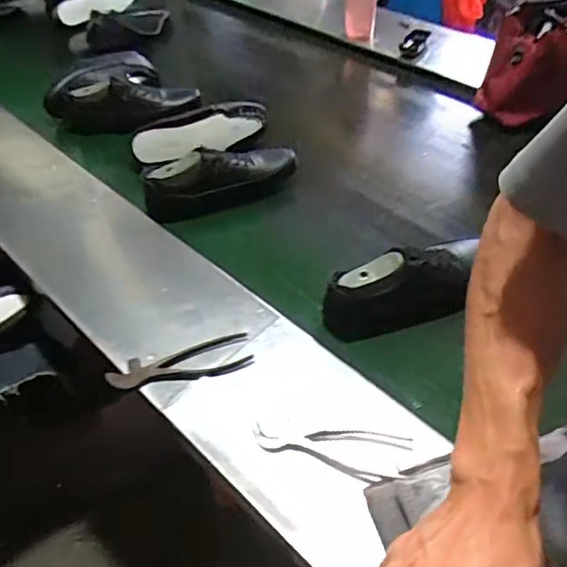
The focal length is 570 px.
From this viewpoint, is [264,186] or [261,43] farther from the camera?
[261,43]

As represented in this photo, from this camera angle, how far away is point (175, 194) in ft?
3.308

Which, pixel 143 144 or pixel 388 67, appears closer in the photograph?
pixel 143 144

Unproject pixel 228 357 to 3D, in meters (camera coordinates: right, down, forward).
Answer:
(-0.077, 0.104, 0.794)

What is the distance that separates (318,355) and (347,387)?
66mm

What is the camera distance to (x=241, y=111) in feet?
3.742

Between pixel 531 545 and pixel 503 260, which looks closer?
pixel 531 545

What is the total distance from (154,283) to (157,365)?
168 millimetres

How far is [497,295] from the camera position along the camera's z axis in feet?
1.437

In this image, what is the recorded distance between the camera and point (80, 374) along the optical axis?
1108 mm

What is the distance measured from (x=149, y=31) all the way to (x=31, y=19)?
0.340m

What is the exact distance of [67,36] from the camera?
170.8 centimetres

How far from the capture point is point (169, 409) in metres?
0.742

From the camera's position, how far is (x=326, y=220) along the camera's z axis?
100.5 cm

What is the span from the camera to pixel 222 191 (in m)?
1.037

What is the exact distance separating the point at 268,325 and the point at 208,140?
501mm

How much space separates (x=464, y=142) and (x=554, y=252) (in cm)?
84.5

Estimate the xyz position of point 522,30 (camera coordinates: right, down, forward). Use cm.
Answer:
(46.7, -49.4, 110.9)

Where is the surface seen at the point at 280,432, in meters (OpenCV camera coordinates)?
(-0.003, 0.185, 0.705)

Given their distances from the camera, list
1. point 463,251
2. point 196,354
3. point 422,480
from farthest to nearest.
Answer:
point 463,251 → point 196,354 → point 422,480

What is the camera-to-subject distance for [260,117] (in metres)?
1.146

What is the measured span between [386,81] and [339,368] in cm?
88.8

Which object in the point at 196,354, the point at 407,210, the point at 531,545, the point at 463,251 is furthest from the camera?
the point at 407,210
